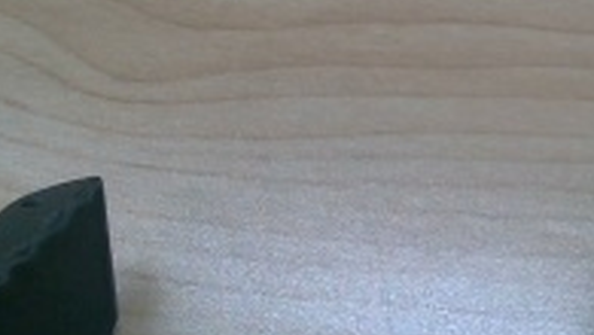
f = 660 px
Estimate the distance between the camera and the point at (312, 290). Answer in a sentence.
From the viewpoint of this photo, the point at (312, 290) is 10.3 centimetres away.
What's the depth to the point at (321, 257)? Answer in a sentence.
The distance between the lens and the point at (321, 257) is 10.6 centimetres.
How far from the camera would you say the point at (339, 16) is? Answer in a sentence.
The point at (339, 16) sits 12.9 centimetres from the camera.
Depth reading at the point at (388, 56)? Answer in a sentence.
From the lens, the point at (388, 56) is about 12.4 centimetres away.
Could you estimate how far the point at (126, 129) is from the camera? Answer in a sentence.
Along the camera's viewing axis, the point at (126, 129) is 11.9 centimetres out.
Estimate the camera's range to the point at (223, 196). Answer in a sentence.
Along the camera's viewing axis, the point at (223, 196) is 11.2 centimetres out.
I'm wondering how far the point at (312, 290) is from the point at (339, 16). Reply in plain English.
Straight-line distance, the point at (339, 16) to the point at (312, 290): 5.5 centimetres.
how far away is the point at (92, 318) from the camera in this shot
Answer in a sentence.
The point at (92, 318) appears at a camera distance of 8.2 centimetres.
